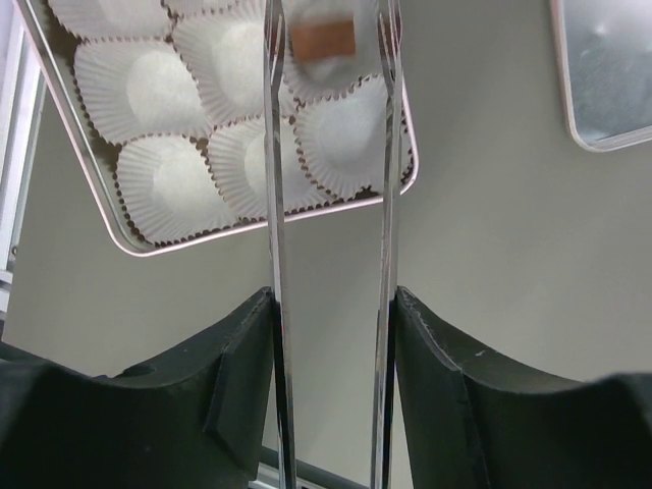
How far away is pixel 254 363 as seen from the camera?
10.8 cm

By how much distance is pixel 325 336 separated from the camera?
12.07 inches

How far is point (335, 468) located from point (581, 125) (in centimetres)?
32.5

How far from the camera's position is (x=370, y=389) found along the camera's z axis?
318 mm

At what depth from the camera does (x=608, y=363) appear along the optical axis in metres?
0.296

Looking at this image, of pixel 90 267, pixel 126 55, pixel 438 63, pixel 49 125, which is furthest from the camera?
pixel 90 267

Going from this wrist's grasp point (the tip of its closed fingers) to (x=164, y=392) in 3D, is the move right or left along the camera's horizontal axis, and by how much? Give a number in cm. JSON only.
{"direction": "left", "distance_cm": 2.4}

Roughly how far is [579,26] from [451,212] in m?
0.130

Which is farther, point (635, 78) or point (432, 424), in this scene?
point (635, 78)

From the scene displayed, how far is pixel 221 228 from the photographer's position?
243 millimetres

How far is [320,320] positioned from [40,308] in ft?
0.749

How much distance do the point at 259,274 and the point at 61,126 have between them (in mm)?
172

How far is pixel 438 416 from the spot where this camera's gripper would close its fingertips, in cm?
7.3

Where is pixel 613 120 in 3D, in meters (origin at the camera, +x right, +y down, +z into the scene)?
(0.175, -0.077, 0.244)

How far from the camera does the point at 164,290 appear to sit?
0.306 meters

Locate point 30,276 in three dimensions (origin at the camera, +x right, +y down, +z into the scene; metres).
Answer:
(-0.238, 0.025, 0.311)

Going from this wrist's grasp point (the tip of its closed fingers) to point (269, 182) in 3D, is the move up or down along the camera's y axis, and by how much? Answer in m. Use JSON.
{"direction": "up", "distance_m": 0.057}

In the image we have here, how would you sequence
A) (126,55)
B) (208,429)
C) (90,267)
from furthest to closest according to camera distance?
(90,267) → (126,55) → (208,429)

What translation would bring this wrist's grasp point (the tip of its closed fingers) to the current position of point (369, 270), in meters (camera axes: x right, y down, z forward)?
(0.026, -0.001, 0.139)

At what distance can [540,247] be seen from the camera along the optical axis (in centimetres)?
27.3

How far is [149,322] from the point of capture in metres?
0.315

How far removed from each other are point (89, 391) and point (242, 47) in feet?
0.716

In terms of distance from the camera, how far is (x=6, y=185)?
0.302m

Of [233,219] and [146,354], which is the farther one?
[146,354]

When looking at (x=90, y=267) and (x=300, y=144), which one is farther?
(x=90, y=267)

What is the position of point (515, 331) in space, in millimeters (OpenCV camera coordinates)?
(137, 64, 294)

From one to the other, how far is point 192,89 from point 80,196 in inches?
5.17
